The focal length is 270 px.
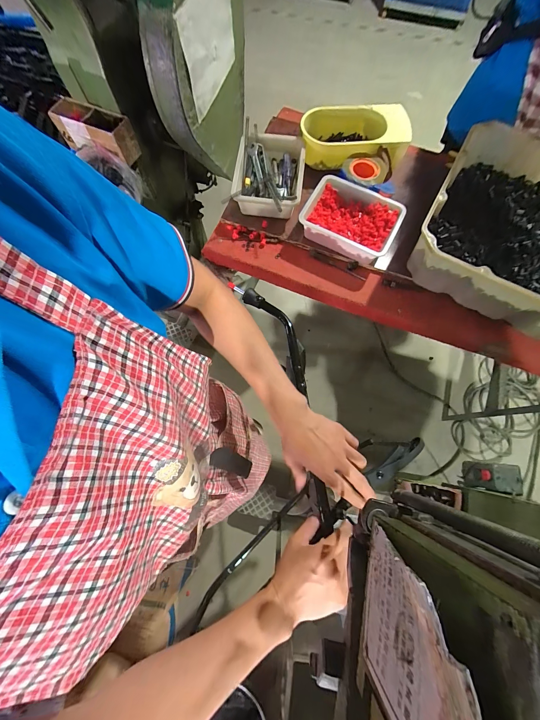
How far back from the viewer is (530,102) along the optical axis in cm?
71.6

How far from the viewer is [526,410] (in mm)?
939

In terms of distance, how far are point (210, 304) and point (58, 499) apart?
26.6cm

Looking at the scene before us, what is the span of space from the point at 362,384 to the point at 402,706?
1.425 meters

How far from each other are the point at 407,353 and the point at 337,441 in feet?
4.267

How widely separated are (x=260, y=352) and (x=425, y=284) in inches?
21.34

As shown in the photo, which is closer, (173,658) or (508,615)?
(508,615)

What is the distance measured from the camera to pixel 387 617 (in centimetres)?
14.5

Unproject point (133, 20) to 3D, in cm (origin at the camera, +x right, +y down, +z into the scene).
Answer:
(-34.4, -85.2, 67.6)

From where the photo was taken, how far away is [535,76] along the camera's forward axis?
0.686 metres

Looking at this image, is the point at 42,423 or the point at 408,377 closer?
the point at 42,423

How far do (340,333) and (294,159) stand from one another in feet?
2.931

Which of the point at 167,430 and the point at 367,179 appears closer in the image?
the point at 167,430

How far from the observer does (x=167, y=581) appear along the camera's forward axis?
3.610 ft

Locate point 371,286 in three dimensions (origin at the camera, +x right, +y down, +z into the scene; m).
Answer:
(0.266, -0.192, 0.707)

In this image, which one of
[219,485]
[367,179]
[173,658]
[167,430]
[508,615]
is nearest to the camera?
[508,615]

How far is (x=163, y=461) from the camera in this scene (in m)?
0.226

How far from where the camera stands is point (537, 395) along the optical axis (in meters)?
1.358

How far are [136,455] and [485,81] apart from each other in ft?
4.111

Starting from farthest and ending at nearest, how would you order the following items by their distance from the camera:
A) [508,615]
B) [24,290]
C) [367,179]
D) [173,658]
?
[367,179]
[173,658]
[24,290]
[508,615]

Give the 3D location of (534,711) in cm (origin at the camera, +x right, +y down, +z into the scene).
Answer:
(7.0, 9.3, 7.1)

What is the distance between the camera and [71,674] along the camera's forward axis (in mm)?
183

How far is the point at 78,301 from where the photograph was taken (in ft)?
0.571
